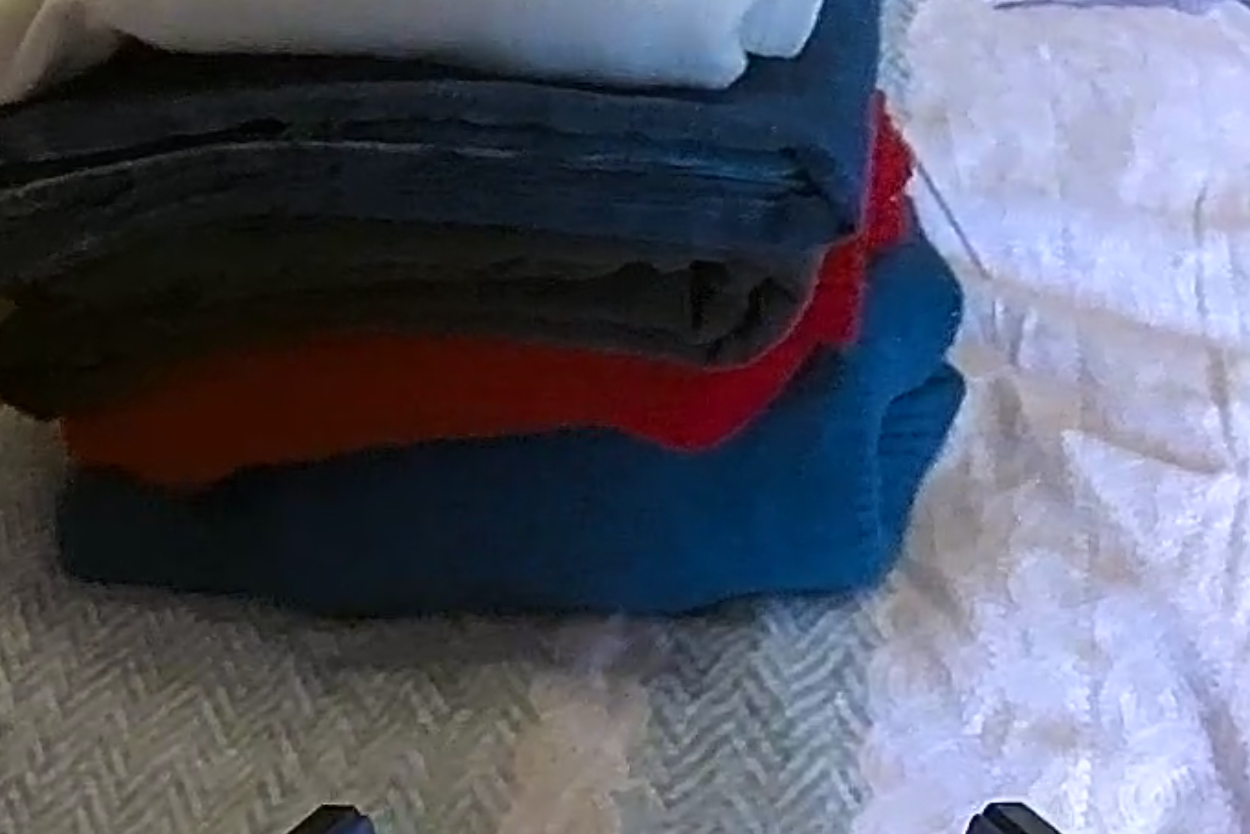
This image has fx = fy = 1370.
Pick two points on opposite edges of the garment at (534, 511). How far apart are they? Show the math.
Actual size ≈ 23.1 cm
Opposite edges: (238, 595), (962, 390)
Size in the image = √((962 - 238)² + (595 - 390)²) = 752 px
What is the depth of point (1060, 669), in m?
0.36
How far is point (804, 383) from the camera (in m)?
0.37
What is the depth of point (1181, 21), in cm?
55.7
